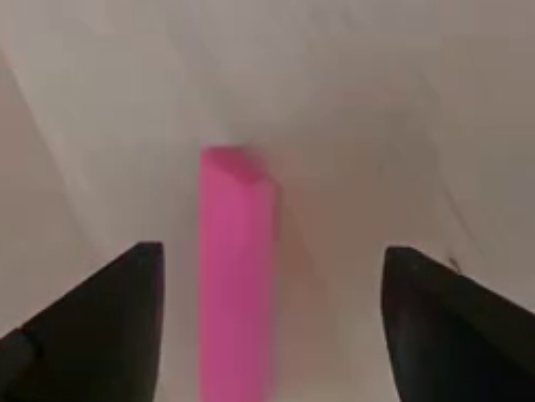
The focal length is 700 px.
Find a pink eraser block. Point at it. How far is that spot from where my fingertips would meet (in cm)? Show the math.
Where the fingertips would meet: at (270, 276), depth ≈ 11.0 cm
Pink eraser block: at (235, 185), depth ≈ 14.5 cm
Ahead = object depth - fingertip depth = 14.5 - 11.0 = 3.5 cm
Right of the fingertips ≈ -0.4 cm
Down from the fingertips ≈ -1.2 cm
Total distance = √(ahead² + right² + down²) = √(3.5² + (-0.4)² + (-1.2)²) = 3.7 cm
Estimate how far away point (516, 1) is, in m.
0.133
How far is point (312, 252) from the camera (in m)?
0.149
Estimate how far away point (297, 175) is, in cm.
14.8
